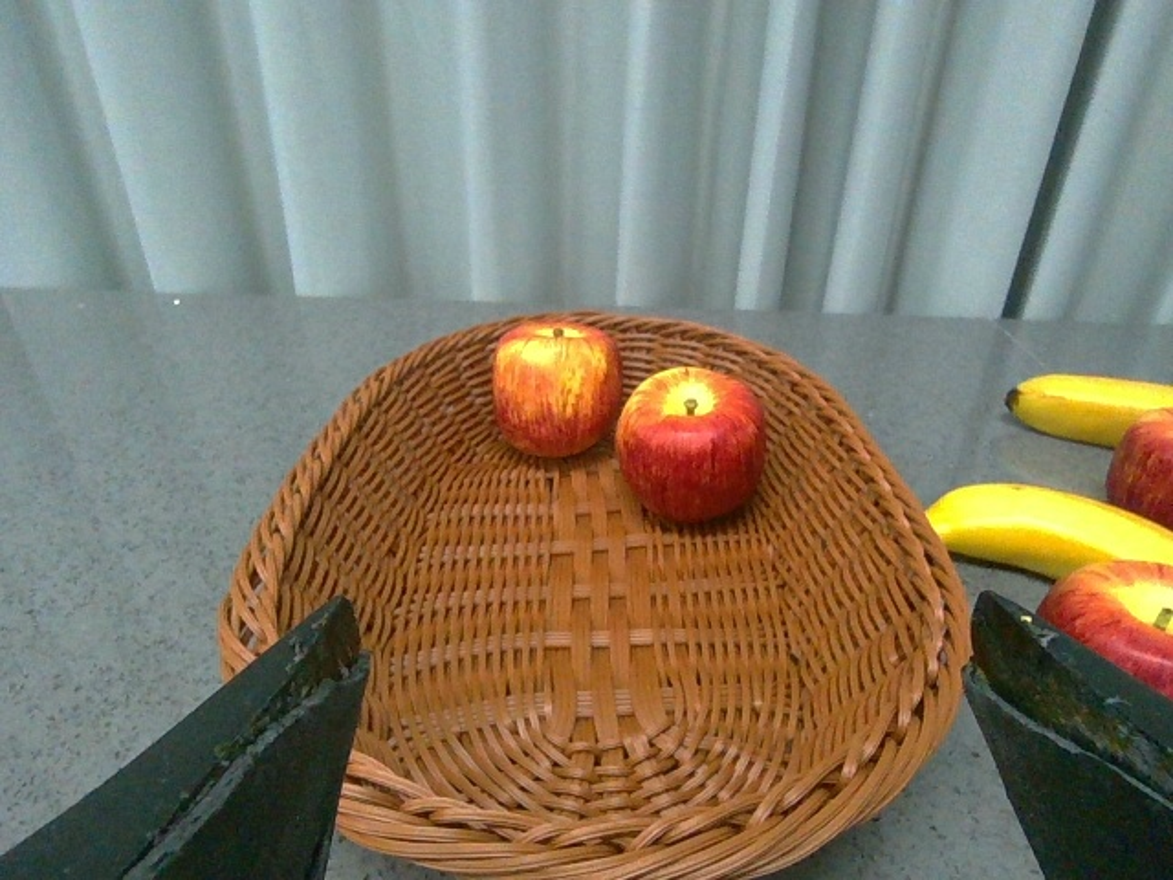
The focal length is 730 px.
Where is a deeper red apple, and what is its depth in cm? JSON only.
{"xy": [691, 442], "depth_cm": 31.4}
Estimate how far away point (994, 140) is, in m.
0.592
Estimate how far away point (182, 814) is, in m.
0.064
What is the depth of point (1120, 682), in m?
0.079
